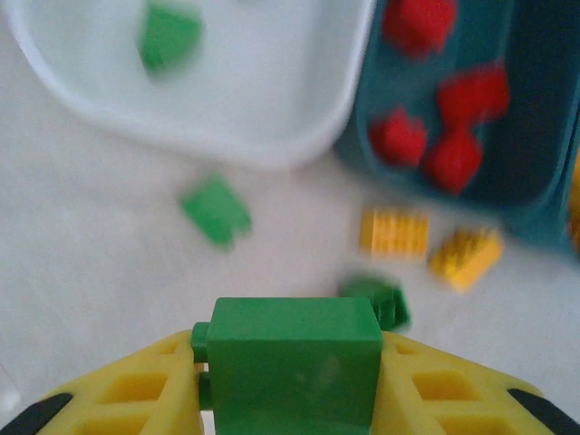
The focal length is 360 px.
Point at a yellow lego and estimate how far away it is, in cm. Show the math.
Location: (395, 233)
Opposite edges: (360, 232), (427, 232)
Apparent size = 427 - 360 = 67 px
True size ~ 5.1 cm
Distance = focal length * true size / apparent size = 360 * 5.1 / 67 = 27.4 cm
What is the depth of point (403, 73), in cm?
27.4
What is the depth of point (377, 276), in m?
0.28
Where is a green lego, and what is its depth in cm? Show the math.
Location: (293, 362)
Opposite edges: (208, 366), (379, 366)
Apparent size = 379 - 208 = 171 px
True size ~ 3.6 cm
Distance = focal length * true size / apparent size = 360 * 3.6 / 171 = 7.6 cm
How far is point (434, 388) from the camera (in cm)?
6.7
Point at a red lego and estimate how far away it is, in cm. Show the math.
Location: (474, 95)
Opposite edges: (438, 103), (508, 88)
Apparent size = sqrt((508 - 438)**2 + (103 - 88)**2) = 72 px
True size ~ 5.4 cm
Distance = focal length * true size / apparent size = 360 * 5.4 / 72 = 27.0 cm
